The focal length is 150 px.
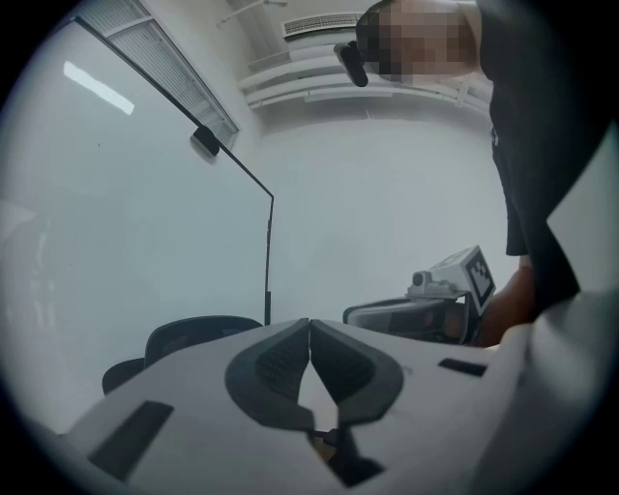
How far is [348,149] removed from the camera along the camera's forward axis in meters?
1.02

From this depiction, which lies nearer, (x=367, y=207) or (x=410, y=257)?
(x=410, y=257)

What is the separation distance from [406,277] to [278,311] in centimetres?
79.7

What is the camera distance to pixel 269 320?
0.76 meters

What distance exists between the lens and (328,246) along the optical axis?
888 mm

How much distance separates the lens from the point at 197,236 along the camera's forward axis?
0.39m

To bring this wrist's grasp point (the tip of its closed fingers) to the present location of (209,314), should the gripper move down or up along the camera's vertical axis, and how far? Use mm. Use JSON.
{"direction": "down", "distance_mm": 169}

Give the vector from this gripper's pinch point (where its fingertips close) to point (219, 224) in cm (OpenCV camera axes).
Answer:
(-33.8, -13.9, 37.3)

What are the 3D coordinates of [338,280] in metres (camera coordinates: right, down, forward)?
(0.171, 0.191, 0.828)

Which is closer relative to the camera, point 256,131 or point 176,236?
point 176,236

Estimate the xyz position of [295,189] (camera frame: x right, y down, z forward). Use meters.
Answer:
(-0.103, -0.438, 1.034)

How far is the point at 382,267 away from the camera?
2.594 feet

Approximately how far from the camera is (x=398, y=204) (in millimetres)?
847

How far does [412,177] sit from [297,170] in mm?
866

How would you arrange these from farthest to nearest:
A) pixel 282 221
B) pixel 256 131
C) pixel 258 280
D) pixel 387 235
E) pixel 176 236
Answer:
pixel 256 131 → pixel 282 221 → pixel 387 235 → pixel 258 280 → pixel 176 236

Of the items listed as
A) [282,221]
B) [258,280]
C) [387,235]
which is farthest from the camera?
[282,221]

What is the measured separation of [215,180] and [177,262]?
317 millimetres

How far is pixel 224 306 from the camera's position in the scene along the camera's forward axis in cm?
48.0

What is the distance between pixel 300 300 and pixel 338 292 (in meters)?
0.23

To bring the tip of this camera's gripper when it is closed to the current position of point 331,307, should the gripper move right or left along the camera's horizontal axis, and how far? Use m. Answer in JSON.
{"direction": "right", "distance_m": 0.118}

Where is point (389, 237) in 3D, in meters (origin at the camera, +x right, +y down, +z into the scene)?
(0.482, -0.065, 0.818)

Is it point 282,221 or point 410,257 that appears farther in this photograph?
point 282,221

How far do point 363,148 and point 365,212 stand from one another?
1.924ft

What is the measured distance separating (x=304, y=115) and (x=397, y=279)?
1766mm

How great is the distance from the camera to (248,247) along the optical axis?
64.1 cm

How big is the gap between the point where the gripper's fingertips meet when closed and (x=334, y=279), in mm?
749

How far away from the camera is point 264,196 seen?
786mm
